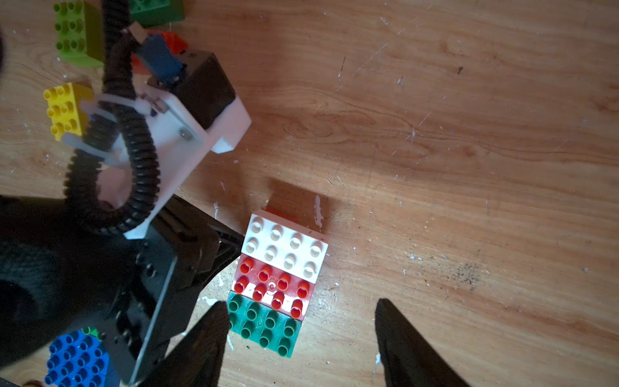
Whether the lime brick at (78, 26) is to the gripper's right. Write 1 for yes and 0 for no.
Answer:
0
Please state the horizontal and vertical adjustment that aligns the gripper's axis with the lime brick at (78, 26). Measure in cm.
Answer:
Left by 21.6 centimeters / up by 12.5 centimeters.
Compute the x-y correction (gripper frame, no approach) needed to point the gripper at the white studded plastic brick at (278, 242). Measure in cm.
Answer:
Left by 2.1 centimeters / down by 2.4 centimeters.
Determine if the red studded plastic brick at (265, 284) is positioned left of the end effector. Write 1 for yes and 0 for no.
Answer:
1
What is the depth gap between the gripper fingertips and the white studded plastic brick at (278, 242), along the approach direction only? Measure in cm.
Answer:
7.3 centimeters.
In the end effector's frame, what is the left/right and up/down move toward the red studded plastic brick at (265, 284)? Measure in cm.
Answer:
Left by 3.2 centimeters / down by 5.5 centimeters.
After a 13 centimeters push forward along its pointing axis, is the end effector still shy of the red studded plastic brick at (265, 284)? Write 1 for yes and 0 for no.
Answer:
0
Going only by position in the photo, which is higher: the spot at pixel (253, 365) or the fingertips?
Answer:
The fingertips.
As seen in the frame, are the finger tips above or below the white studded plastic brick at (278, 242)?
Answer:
Below.
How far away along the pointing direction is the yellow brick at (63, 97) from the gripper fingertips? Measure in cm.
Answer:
16.9 centimeters.
